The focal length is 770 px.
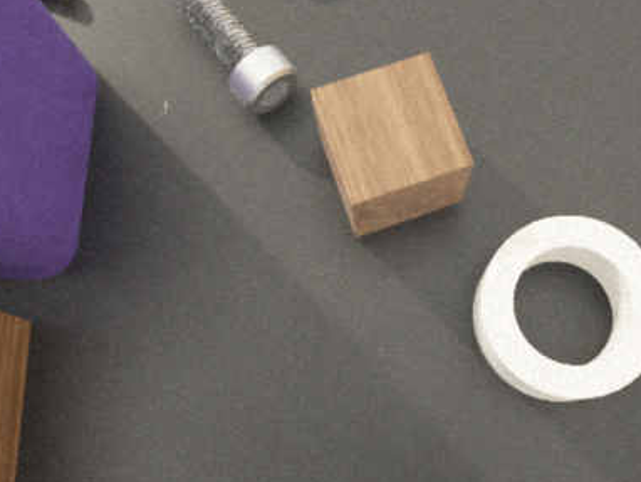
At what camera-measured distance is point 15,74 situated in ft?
0.630

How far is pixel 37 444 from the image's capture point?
0.715ft

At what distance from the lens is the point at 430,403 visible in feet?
0.694

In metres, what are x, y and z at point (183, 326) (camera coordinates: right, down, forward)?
(-0.039, 0.024, 0.223)

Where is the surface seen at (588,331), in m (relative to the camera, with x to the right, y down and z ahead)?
(0.076, 0.026, 0.213)

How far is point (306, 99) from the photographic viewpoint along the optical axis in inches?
9.32

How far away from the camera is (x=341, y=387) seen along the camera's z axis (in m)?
0.215

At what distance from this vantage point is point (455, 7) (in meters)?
0.240

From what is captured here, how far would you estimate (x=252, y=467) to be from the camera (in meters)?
0.212

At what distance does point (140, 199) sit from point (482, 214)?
101mm

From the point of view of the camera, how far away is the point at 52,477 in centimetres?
21.5
